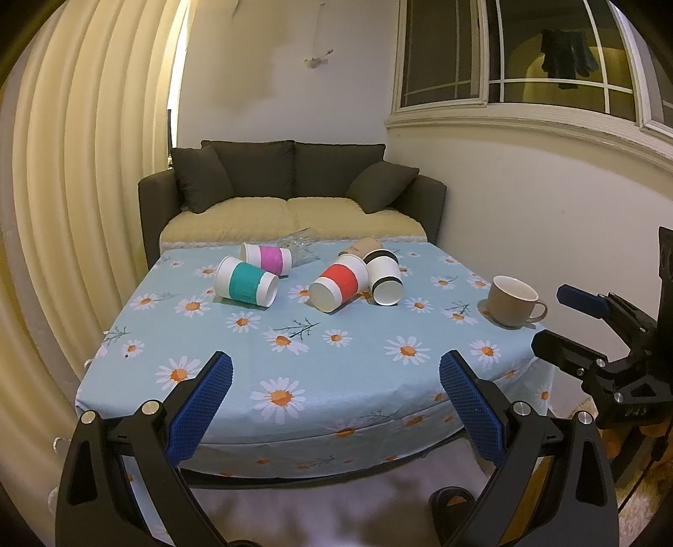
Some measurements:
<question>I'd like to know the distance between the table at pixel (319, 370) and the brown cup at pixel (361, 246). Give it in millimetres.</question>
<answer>307 millimetres or so.</answer>
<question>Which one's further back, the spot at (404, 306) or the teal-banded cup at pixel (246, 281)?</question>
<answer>The spot at (404, 306) is the farther one.</answer>
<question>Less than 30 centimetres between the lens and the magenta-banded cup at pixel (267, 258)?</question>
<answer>no</answer>
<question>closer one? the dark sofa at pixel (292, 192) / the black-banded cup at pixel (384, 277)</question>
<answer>The black-banded cup, I think.</answer>
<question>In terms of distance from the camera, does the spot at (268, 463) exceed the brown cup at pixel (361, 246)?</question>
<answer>no</answer>
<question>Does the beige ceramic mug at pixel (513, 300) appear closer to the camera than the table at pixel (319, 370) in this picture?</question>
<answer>no</answer>
